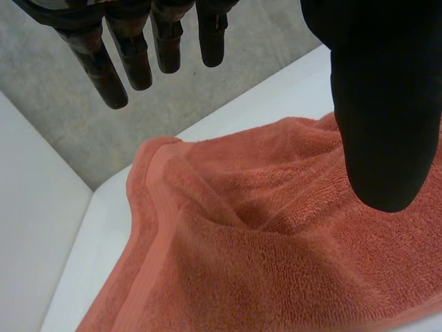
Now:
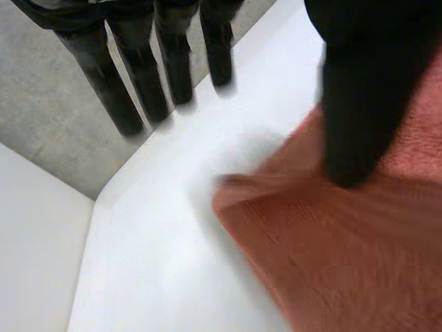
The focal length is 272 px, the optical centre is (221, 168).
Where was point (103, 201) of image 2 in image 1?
[102, 194]
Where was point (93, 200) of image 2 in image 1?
[92, 191]
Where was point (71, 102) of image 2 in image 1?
[99, 106]
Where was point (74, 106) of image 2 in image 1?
[100, 110]
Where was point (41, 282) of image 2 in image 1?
[44, 246]
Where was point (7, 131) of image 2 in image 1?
[39, 117]
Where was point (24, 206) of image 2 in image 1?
[41, 182]
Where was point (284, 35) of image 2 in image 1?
[280, 101]
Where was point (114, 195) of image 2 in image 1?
[114, 191]
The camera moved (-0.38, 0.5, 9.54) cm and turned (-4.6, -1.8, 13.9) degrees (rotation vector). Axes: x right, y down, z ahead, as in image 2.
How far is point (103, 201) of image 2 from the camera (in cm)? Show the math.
Match in image 1: (102, 194)
Lens distortion: small
Without the rotation = (102, 194) rotated by (4.6, 1.8, -13.9) degrees = (120, 198)
Disparity in x = 120 − 103 = 17 px
Pixels from centre = 120 − 221 = -101 px
Depth = (focal length × move right − pixels from centre × move ahead) ÷ disparity = (272 × (-0.38) − (-101) × 9.54) ÷ 17 = (-103.36 − (-963.54)) ÷ 17 = 860.18 ÷ 17 = 50.6 cm
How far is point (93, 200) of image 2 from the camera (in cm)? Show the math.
Match in image 1: (92, 191)
Lens distortion: small
Without the rotation = (92, 191) rotated by (4.6, 1.8, -13.9) degrees = (110, 198)
Disparity in x = 110 − 93 = 17 px
Pixels from centre = 110 − 221 = -111 px
Depth = (focal length × move right − pixels from centre × move ahead) ÷ disparity = (272 × (-0.38) − (-111) × 9.54) ÷ 17 = (-103.36 − (-1058.94)) ÷ 17 = 955.58 ÷ 17 = 56.2 cm
